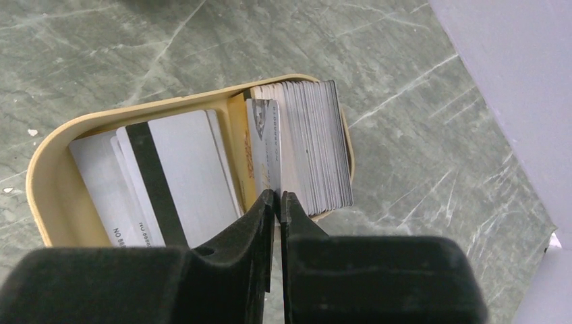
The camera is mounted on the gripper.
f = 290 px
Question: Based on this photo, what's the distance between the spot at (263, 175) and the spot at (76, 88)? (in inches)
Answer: 5.2

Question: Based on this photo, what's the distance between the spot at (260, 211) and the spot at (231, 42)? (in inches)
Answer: 6.3

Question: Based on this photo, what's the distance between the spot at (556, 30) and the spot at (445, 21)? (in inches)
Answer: 3.9

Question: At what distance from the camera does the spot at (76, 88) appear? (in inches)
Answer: 7.1

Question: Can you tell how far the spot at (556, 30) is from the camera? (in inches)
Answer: 10.4

